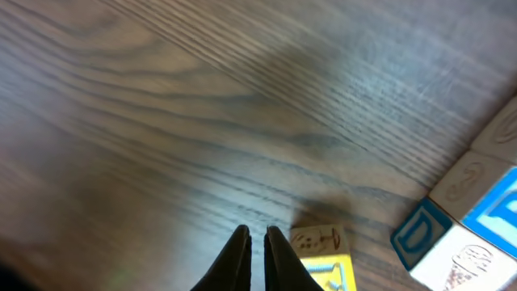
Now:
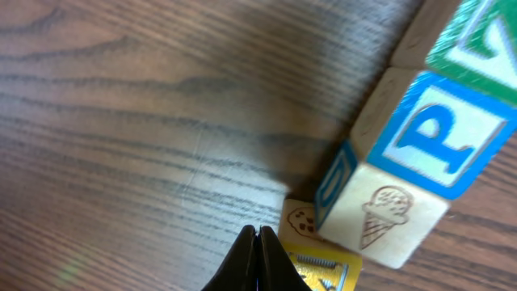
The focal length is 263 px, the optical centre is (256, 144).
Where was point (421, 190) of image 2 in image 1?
[500, 251]
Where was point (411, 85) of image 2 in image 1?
[506, 174]
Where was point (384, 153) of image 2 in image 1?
[478, 219]
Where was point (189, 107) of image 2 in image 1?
[298, 154]
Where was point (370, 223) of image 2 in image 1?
[455, 271]
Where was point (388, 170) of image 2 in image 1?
[477, 232]
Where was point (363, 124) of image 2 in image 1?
[449, 192]
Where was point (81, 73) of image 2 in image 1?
[212, 112]
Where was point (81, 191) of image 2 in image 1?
[177, 209]
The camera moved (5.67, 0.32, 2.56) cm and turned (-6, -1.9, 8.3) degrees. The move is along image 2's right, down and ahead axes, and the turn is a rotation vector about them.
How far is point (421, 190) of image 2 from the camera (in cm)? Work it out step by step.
Match in image 1: (500, 251)
Lens distortion: small
Corrected for the turn = (500, 251) rotated by (6, 1.9, -8.3) degrees = (520, 187)
Disparity in x = 520 - 421 = 99 px
Pixels from centre = 520 - 256 = 264 px
Depth = (focal length · move right - pixels from centre · move ahead) / disparity = (263 · 5.67 - 264 · 2.56) / 99 = (1491.21 - 675.84) / 99 = 815.37 / 99 = 8.2 cm
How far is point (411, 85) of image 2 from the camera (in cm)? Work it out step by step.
Match in image 1: (506, 174)
Lens distortion: small
Corrected for the turn = (506, 174) rotated by (6, 1.9, -8.3) degrees = (523, 109)
Disparity in x = 523 - 411 = 112 px
Pixels from centre = 523 - 256 = 267 px
Depth = (focal length · move right - pixels from centre · move ahead) / disparity = (263 · 5.67 - 267 · 2.56) / 112 = (1491.21 - 683.52) / 112 = 807.69 / 112 = 7.2 cm
